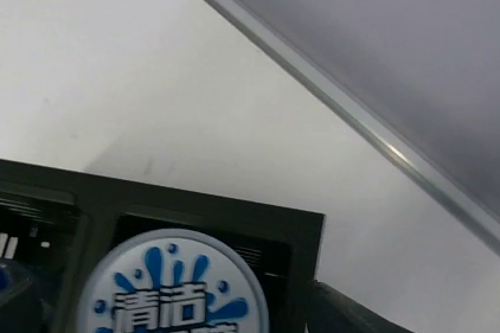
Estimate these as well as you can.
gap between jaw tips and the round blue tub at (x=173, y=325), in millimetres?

11 mm

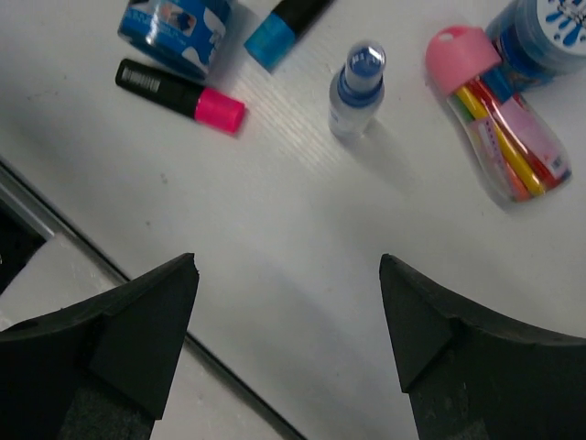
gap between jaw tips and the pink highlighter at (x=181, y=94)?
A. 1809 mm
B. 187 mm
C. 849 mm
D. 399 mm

B

